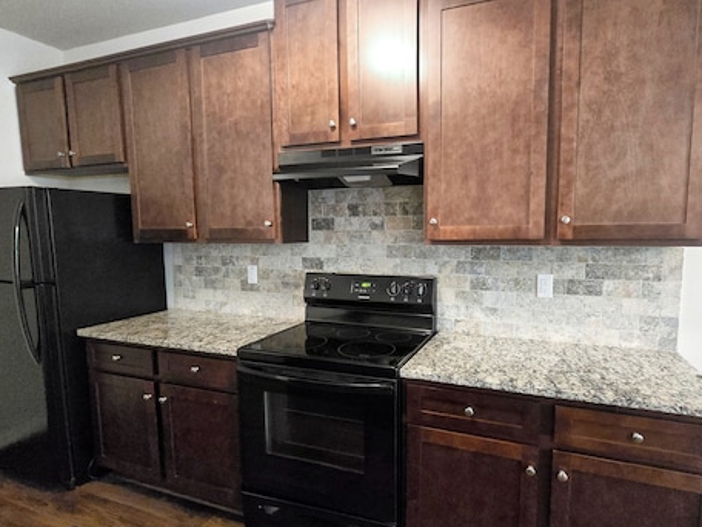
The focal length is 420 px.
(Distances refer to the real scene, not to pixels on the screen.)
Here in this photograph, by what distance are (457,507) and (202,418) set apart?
128 cm

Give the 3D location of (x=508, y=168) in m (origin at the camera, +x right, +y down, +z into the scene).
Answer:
(0.64, -0.38, 1.67)

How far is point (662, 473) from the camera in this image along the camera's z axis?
1287 millimetres

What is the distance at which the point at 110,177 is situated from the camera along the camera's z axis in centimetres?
312

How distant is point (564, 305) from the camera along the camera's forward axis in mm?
1913

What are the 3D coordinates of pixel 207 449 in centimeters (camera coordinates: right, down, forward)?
(-71, 92, 214)

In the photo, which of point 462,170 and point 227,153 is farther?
point 227,153

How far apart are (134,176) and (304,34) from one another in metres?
1.30

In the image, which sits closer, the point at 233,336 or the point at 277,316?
the point at 233,336

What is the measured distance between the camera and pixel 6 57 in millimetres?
2977

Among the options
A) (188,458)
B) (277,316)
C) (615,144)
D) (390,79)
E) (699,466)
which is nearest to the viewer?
(699,466)

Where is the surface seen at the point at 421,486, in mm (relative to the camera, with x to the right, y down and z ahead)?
(285, 889, 1661)

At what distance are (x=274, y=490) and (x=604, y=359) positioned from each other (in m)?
1.54

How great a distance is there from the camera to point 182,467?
7.30 ft

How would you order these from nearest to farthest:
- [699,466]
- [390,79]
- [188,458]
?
1. [699,466]
2. [390,79]
3. [188,458]

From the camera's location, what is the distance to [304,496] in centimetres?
186

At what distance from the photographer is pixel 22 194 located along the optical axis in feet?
7.46

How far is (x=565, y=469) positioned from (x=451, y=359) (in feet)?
1.80

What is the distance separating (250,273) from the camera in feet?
8.88

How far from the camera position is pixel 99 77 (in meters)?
2.62

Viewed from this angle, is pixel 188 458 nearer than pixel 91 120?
Yes

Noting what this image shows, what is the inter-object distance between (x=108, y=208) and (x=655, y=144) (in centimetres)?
274

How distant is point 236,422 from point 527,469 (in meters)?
1.31
